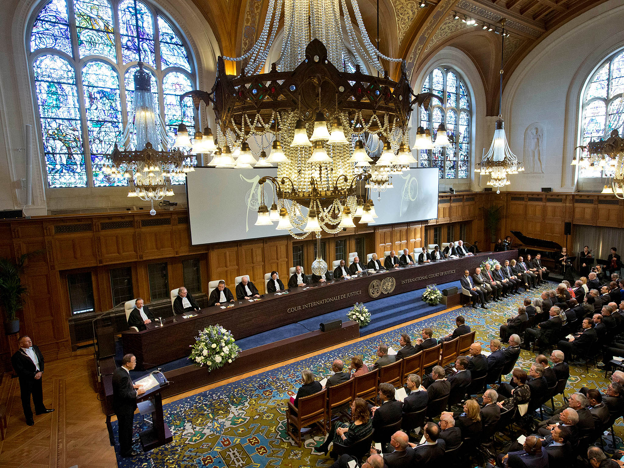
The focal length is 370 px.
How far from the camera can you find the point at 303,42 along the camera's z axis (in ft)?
12.5

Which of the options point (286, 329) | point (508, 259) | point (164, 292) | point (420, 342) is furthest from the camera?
point (508, 259)

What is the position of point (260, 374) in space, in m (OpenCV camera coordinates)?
(-1.01, 2.75, 7.34)

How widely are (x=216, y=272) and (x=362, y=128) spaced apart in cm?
739

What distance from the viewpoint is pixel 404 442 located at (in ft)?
12.8

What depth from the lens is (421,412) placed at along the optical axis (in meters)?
4.94

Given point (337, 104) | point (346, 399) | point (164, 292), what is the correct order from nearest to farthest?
point (337, 104)
point (346, 399)
point (164, 292)

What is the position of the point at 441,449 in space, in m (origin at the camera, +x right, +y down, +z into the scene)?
(1.40, 2.33, 4.04)

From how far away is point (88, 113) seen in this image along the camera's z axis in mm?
9227

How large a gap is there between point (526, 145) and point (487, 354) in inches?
492

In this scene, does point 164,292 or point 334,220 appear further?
point 164,292

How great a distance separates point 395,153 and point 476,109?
1275 centimetres

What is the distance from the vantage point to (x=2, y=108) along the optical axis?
26.3 ft

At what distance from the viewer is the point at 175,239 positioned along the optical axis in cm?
1008

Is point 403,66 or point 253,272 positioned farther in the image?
point 253,272

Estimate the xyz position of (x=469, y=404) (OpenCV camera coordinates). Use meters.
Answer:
(1.87, 2.03, 4.44)

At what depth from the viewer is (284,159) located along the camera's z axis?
3.87 metres

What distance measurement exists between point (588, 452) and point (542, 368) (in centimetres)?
192

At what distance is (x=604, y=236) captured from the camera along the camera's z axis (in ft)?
45.6

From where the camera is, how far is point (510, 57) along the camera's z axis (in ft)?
51.0

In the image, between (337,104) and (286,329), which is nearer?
(337,104)

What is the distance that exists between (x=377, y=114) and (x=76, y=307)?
29.4ft

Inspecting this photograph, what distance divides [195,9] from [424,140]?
28.7ft
